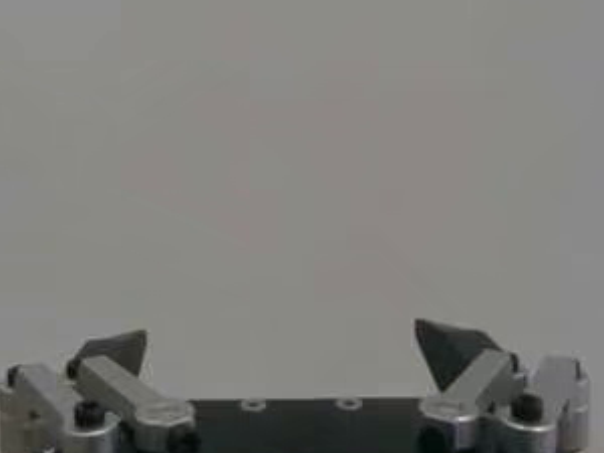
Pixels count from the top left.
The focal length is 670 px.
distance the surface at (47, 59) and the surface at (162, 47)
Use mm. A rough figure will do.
Somewhere around 94 mm.

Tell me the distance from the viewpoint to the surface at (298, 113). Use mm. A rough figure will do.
518 mm.

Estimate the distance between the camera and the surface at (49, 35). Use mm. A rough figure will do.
510 mm or so.

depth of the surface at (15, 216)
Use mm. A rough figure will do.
Depth: 521 mm.

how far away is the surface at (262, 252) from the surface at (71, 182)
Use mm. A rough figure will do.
163 mm or so.

